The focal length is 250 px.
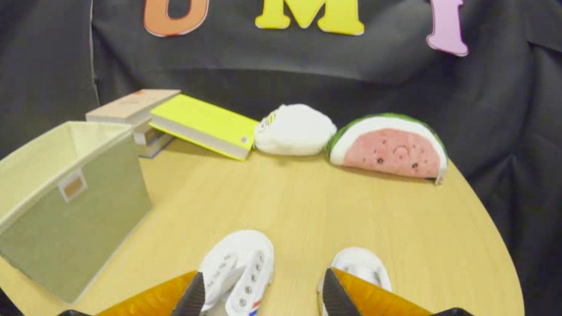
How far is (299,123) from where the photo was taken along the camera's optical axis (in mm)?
546

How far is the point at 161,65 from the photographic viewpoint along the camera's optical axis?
0.791 metres

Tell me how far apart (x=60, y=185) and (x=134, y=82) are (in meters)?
0.836

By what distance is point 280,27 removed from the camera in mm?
699

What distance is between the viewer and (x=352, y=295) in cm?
10.3

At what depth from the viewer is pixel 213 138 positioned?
53.9 centimetres

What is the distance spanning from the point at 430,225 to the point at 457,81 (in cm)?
67.0

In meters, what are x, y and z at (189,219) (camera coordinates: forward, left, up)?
(0.352, 0.142, -0.109)

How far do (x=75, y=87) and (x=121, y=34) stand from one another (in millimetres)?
320

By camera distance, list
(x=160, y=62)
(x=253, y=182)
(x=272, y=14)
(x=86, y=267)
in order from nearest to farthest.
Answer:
(x=86, y=267) → (x=253, y=182) → (x=272, y=14) → (x=160, y=62)

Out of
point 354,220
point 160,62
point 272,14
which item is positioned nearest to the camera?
point 354,220

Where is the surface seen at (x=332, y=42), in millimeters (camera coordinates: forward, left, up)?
(703, -171, 434)

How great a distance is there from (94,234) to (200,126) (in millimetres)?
363

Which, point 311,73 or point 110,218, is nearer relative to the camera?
point 110,218

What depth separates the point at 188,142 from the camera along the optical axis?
648mm

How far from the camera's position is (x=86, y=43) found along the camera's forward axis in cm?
67.7

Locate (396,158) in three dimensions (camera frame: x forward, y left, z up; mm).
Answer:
(504, -257, 4)

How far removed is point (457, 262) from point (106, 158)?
21.37 inches

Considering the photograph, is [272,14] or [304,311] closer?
[304,311]

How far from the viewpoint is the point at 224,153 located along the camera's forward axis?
55.6 cm

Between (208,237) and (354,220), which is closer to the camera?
(208,237)

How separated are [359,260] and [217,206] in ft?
0.803

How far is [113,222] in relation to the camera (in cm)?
27.8
